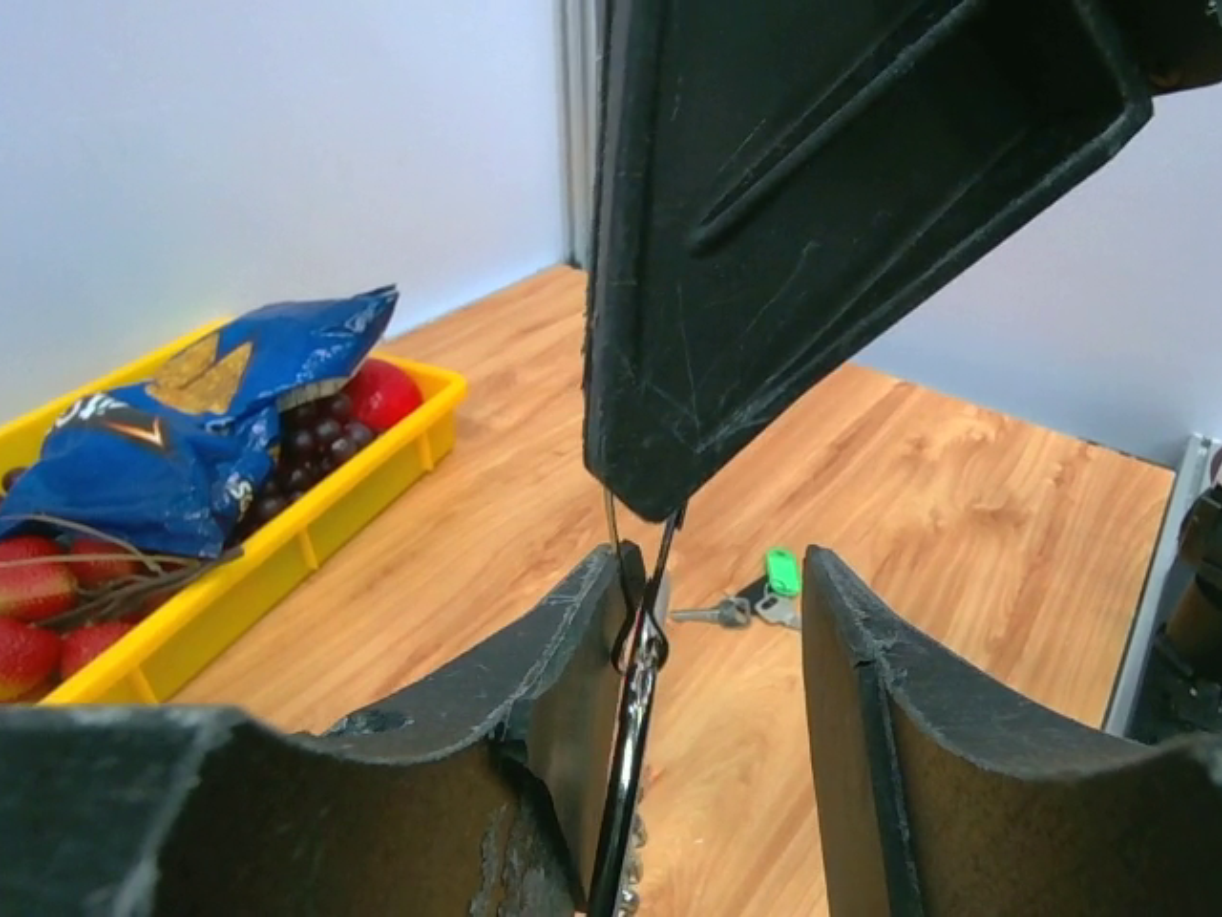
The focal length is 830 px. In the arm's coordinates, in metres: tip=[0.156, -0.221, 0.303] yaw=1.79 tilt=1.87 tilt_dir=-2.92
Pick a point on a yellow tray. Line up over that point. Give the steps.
Yellow tray: pixel (140, 673)
Going straight down, the gripper lands: below the picture
Gap right in the picture ≈ -0.290 m
Gap up in the picture ≈ 0.182 m
Picture right, in the arm's axes = (cos(yaw), sin(yaw)) = (cos(1.79), sin(1.79)) = (-0.217, 0.976)
Picture up, in the arm's axes = (-sin(yaw), cos(yaw)) = (-0.976, -0.217)
Move = gap right × picture right + gap up × picture up = -0.290 × (-0.217, 0.976) + 0.182 × (-0.976, -0.217) = (-0.115, -0.323) m
Goal = tip + move = (0.156, -0.221) + (-0.115, -0.323) = (0.041, -0.544) m
Length of the move = √((-0.115)² + (-0.323)²) = 0.343 m
Lined up before moving (within 0.02 m)? 0.343 ≥ 0.02, so no
